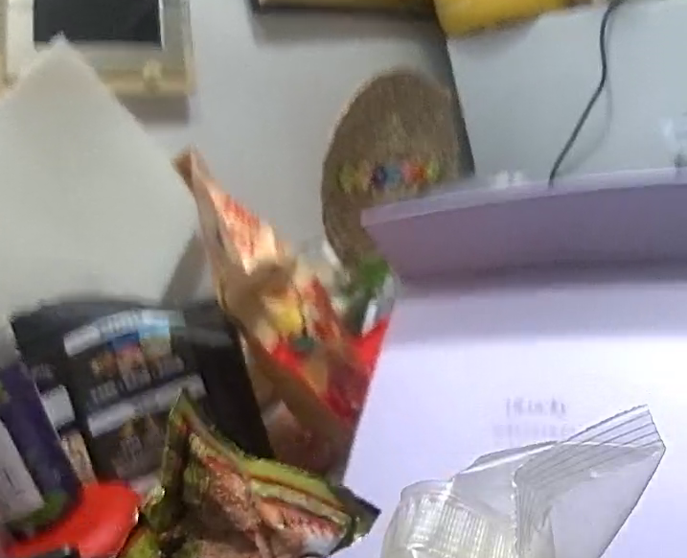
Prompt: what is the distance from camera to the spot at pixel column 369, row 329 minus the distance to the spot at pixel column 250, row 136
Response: -6.8 inches

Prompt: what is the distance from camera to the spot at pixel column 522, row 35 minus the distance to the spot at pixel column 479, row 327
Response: 20.3 inches

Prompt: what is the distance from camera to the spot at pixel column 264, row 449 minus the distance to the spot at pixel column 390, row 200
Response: -10.6 inches

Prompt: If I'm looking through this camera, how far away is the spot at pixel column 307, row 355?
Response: 13.8 inches

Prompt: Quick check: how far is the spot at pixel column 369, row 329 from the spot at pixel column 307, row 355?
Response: 7.5 inches

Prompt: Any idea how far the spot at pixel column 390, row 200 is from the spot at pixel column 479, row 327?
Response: 12.7 inches

